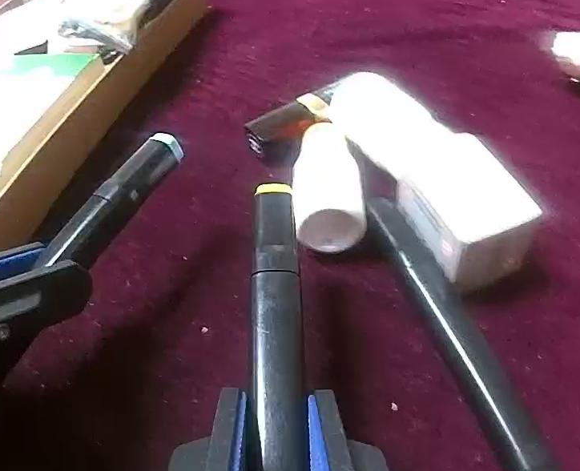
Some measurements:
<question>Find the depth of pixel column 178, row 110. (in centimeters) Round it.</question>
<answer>28</answer>
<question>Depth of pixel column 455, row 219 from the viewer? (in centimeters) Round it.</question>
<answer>16</answer>
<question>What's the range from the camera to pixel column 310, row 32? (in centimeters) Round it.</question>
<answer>32</answer>
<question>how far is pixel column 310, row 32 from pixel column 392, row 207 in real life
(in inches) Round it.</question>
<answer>7</answer>
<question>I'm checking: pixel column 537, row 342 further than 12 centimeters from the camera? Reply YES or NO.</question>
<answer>YES</answer>
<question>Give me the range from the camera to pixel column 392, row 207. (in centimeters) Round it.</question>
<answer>19</answer>
